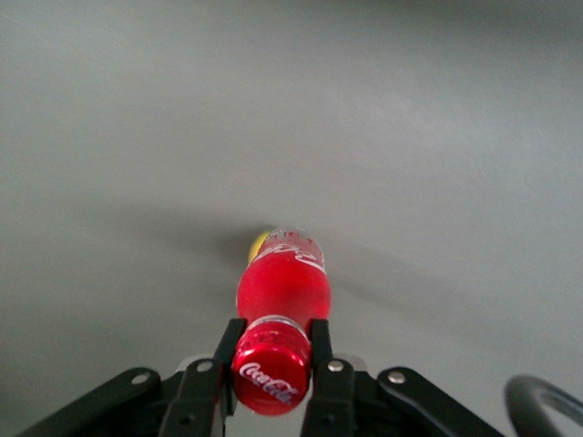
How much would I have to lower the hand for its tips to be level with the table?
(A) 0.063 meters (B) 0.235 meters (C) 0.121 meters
B
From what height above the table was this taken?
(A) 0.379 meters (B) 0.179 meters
A
